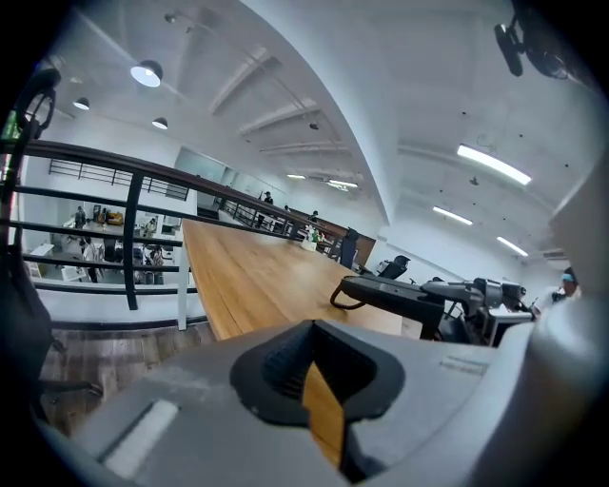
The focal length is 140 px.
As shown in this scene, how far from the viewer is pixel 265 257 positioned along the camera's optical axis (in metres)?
0.60

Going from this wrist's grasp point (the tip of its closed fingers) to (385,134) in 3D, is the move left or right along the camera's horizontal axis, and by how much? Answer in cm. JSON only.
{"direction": "right", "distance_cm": 136.6}

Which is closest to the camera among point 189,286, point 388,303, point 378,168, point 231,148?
point 388,303

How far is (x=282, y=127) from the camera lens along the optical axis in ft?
12.18

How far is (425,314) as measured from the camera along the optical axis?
0.18m

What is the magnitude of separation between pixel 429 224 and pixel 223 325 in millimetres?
6031

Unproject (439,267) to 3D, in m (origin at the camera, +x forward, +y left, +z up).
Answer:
(3.844, -4.487, -0.684)

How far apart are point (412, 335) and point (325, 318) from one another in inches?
106.55

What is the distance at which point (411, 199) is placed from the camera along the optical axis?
14.342 feet

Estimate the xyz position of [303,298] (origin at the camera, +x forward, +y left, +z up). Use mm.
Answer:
(411, 11, -150)

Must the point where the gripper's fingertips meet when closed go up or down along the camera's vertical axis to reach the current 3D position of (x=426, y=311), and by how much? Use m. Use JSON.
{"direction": "down", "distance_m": 0.051}

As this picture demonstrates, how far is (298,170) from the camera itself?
240.04 inches

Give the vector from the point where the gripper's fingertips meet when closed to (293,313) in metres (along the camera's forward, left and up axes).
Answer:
(0.214, 0.040, -0.104)

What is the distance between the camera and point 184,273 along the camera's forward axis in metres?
0.68

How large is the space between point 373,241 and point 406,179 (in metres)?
2.48

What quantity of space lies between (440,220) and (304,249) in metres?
5.58

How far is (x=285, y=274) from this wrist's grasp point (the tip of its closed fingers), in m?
0.43

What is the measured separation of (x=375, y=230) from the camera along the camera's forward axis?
201.12 inches

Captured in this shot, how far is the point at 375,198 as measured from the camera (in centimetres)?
304.0

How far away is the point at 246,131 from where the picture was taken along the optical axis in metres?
4.23

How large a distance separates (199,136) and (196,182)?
562.0 centimetres

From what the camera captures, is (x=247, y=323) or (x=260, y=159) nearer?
(x=247, y=323)

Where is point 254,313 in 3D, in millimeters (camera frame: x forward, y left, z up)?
(270, 107, -135)

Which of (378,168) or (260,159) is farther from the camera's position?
(260,159)

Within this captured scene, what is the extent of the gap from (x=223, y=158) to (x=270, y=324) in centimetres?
649.0

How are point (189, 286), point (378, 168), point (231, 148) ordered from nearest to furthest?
point (189, 286)
point (378, 168)
point (231, 148)

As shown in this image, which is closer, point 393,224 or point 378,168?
point 378,168
